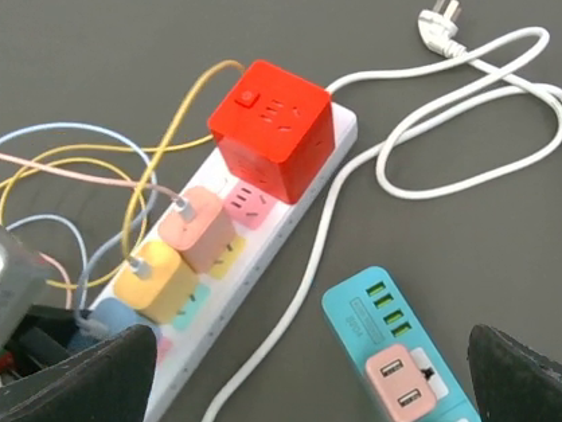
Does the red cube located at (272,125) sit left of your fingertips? yes
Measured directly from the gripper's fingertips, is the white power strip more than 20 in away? no
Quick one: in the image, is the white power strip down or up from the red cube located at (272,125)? down
